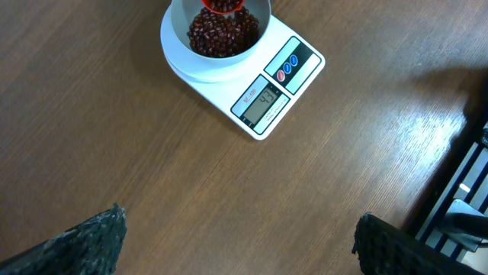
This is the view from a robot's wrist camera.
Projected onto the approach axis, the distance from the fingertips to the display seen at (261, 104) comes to 10 inches.
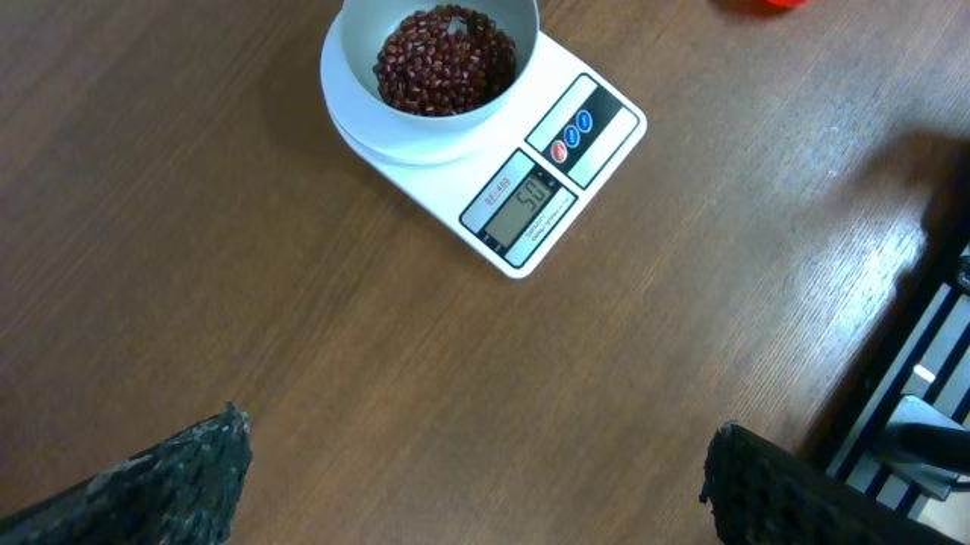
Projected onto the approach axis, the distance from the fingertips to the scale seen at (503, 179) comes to 10 inches.
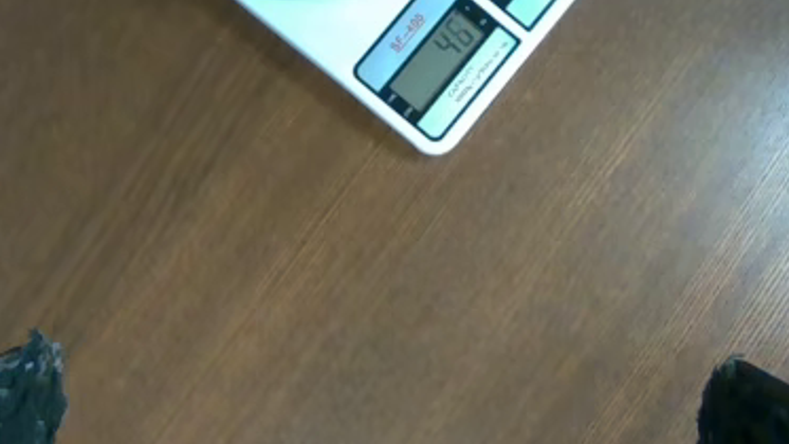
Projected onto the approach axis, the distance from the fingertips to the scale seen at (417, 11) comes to 11 inches.
